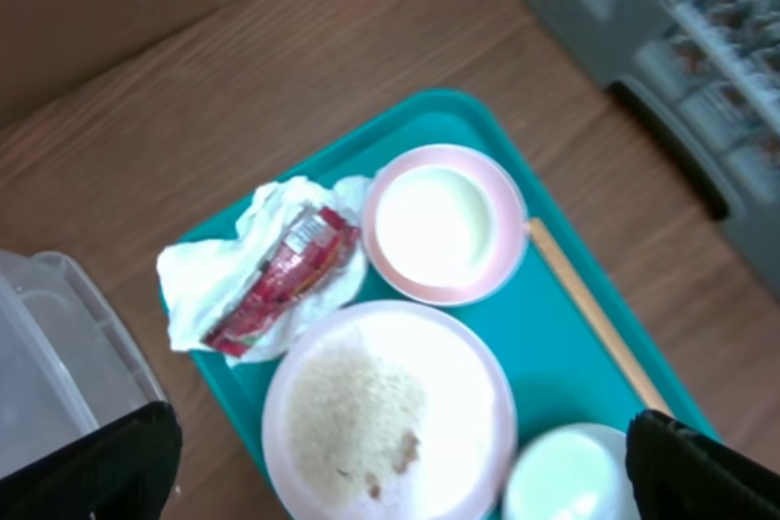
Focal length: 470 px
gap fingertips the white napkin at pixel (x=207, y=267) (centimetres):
30.0
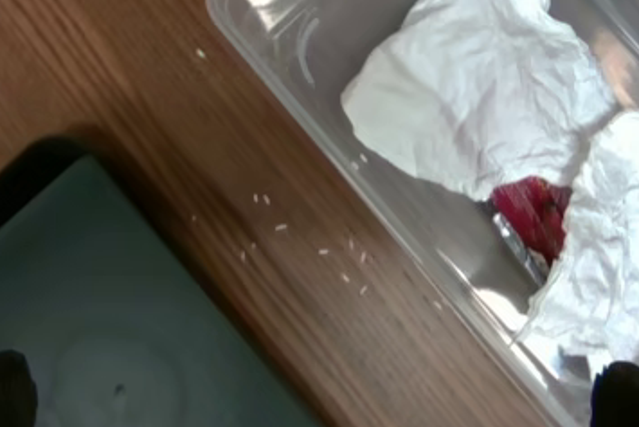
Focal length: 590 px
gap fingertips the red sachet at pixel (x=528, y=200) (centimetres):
24.0
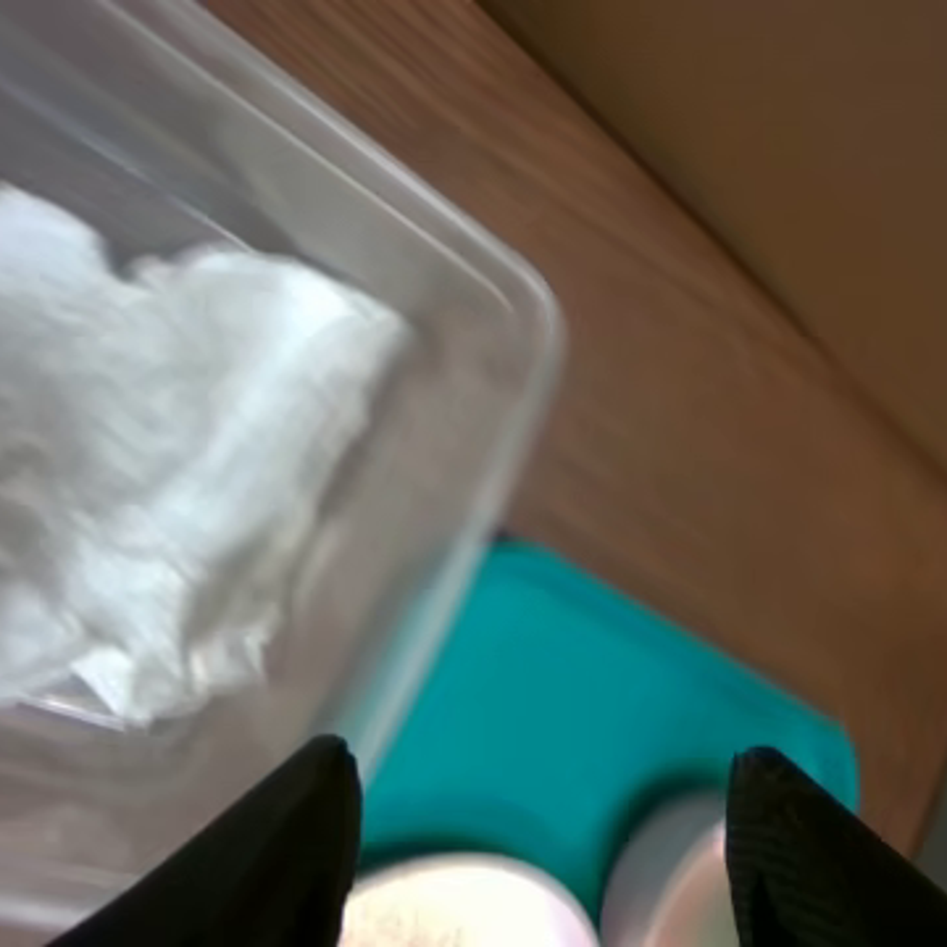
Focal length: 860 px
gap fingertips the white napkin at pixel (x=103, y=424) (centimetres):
21.2
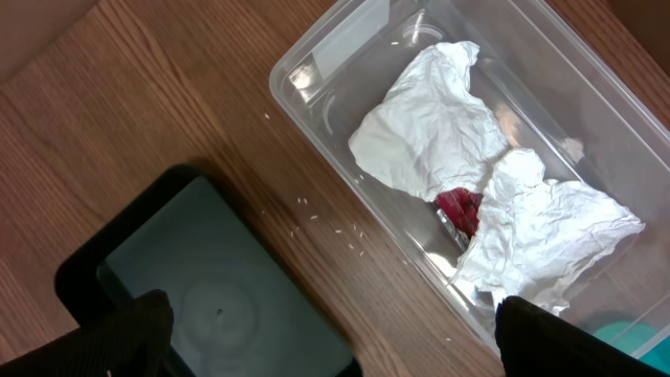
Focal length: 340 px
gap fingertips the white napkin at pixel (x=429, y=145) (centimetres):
23.8
